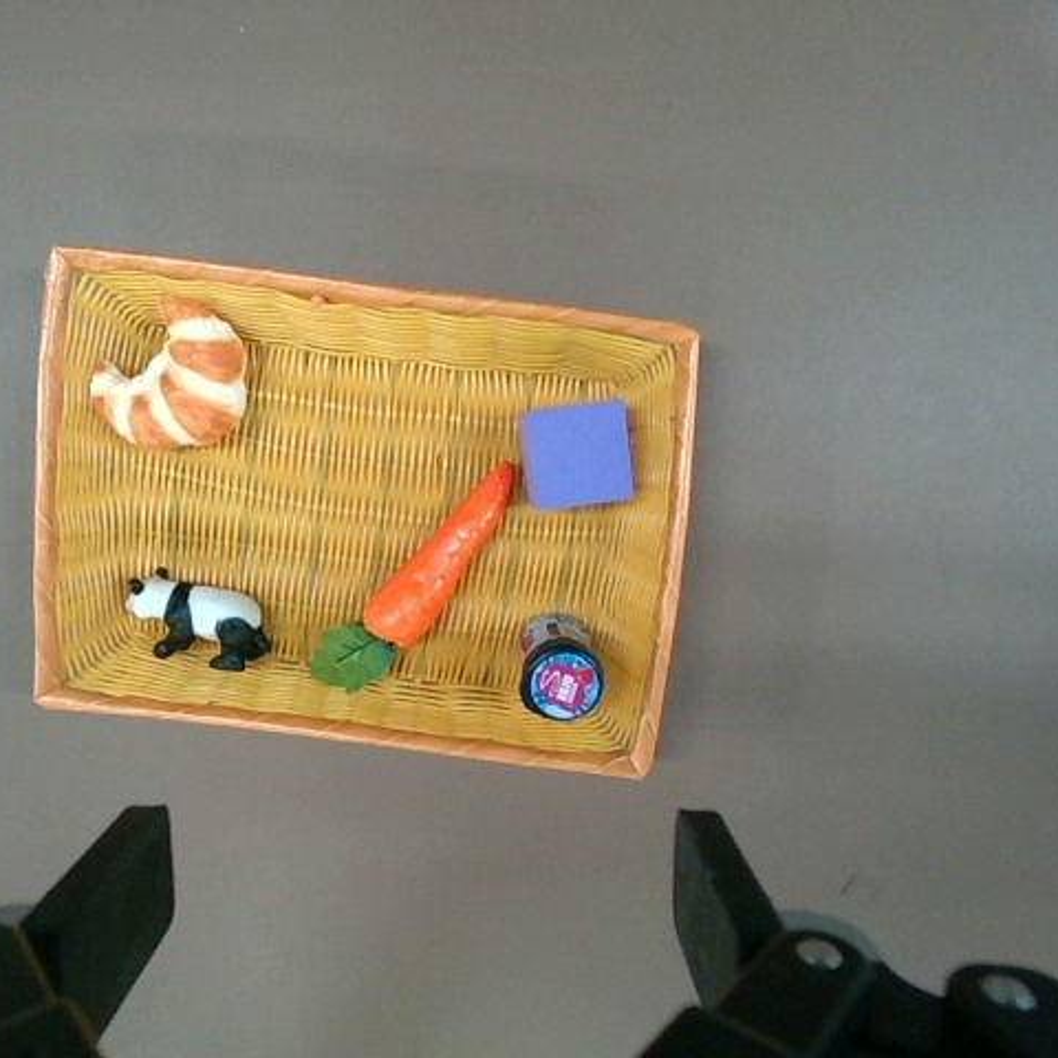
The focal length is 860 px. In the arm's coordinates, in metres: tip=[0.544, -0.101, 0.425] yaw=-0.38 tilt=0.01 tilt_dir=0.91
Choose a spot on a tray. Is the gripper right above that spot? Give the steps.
Tray: pixel (389, 391)
Spot straight below the gripper: (461, 581)
Offset right in the image: about -0.046 m
Offset up in the image: about 0.128 m
Image right, in the arm's axes = (cos(yaw), sin(yaw)) = (cos(-0.38), sin(-0.38)) = (0.929, -0.371)
Image up, in the arm's axes = (-sin(yaw), cos(yaw)) = (0.371, 0.929)
Move = offset right * image right + offset up * image up = -0.046 * (0.929, -0.371) + 0.128 * (0.371, 0.929) = (0.005, 0.136) m
New position = tip + move = (0.544, -0.101) + (0.005, 0.136) = (0.549, 0.035) m
Distance to move = sqrt(0.005^2 + 0.136^2) = 0.136 m
Lined up (within 0.02 m)? 0.136 >= 0.02, so no
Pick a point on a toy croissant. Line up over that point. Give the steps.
Toy croissant: pixel (188, 397)
Spot straight below the gripper: (461, 581)
Offset right in the image: about -0.164 m
Offset up in the image: about 0.122 m
Image right, in the arm's axes = (cos(yaw), sin(yaw)) = (cos(-0.38), sin(-0.38)) = (0.929, -0.371)
Image up, in the arm's axes = (-sin(yaw), cos(yaw)) = (0.371, 0.929)
Move = offset right * image right + offset up * image up = -0.164 * (0.929, -0.371) + 0.122 * (0.371, 0.929) = (-0.107, 0.174) m
New position = tip + move = (0.544, -0.101) + (-0.107, 0.174) = (0.437, 0.073) m
Distance to move = sqrt((-0.107)^2 + 0.174^2) = 0.204 m
Lined up to begin with (within 0.02 m)? 0.204 >= 0.02, so no
